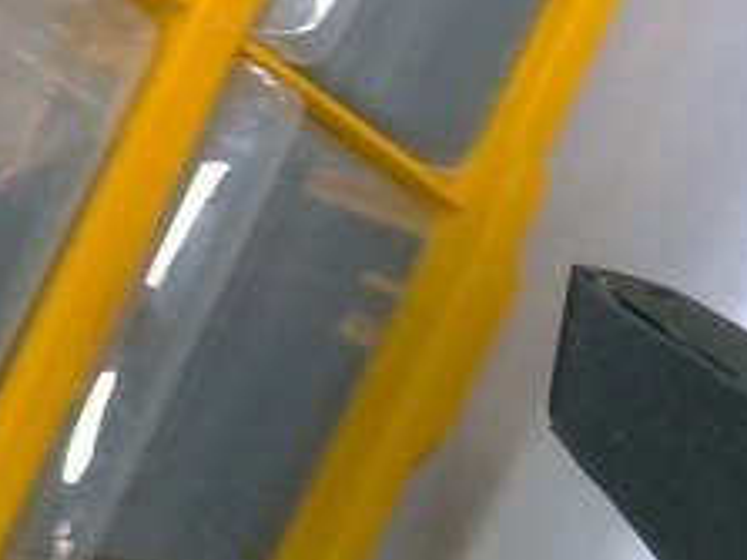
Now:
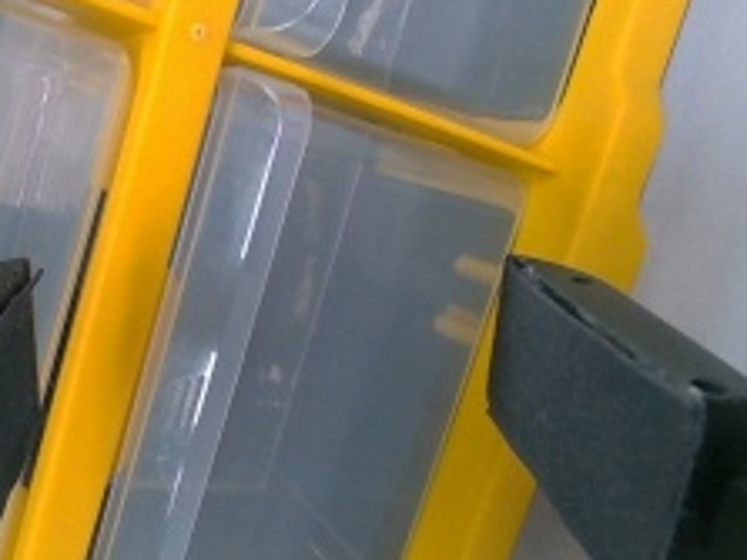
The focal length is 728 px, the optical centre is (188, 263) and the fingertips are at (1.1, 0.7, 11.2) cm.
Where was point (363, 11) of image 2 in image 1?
[353, 34]
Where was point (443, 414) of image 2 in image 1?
[337, 408]
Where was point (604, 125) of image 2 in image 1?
[504, 176]
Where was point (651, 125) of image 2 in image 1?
[538, 182]
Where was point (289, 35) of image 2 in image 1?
[291, 41]
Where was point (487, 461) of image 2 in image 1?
[369, 454]
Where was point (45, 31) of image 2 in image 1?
out of view
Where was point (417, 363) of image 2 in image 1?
[320, 360]
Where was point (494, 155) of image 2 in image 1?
[420, 186]
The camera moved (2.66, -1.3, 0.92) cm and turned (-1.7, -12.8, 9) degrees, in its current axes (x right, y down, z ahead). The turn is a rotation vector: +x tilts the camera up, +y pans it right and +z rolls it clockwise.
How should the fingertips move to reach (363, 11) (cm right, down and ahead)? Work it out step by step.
Match in image 1: (353, 34)
Lens distortion: small
Corrected for the turn = (353, 34) rotated by (1.7, 12.8, -9) degrees = (494, -47)
Parallax in x = 494 - 363 = 131 px
Pixels from centre = 494 - 188 = 306 px
Depth = (focal length · move right - pixels from centre · move ahead) / parallax = (728 · 2.66 - 306 · 0.92) / 131 = (1936.48 - 281.52) / 131 = 1654.96 / 131 = 12.6 cm
Right of the camera = (x - centre x) · depth / focal length = (363 - 188) · 12.6 / 728 = 3.0 cm
Down from the camera = (y - centre y) · depth / focal length = (11 - 263) · 12.6 / 728 = -4.4 cm
Offset = (right, down, depth) - fingertips = (3.0, -4.4, 12.6) - (1.1, 0.7, 11.2) = (1.9, -5.1, 1.4) cm
Between the fingers? no
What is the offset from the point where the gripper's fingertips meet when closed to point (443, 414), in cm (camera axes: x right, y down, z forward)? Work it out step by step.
Match in image 1: (337, 408)
Lens distortion: small
Corrected for the turn = (337, 408) rotated by (1.7, 12.8, -9) degrees = (537, 356)
Parallax in x = 537 - 443 = 94 px
Pixels from centre = 537 - 188 = 349 px
Depth = (focal length · move right - pixels from centre · move ahead) / parallax = (728 · 2.66 - 349 · 0.92) / 94 = (1936.48 - 321.08) / 94 = 1615.4 / 94 = 17.2 cm
Right of the camera = (x - centre x) · depth / focal length = (443 - 188) · 17.2 / 728 = 6.0 cm
Down from the camera = (y - centre y) · depth / focal length = (414 - 263) · 17.2 / 728 = 3.6 cm
Offset = (right, down, depth) - fingertips = (6.0, 3.6, 17.2) - (1.1, 0.7, 11.2) = (4.9, 2.9, 6.0) cm
Between the fingers? no
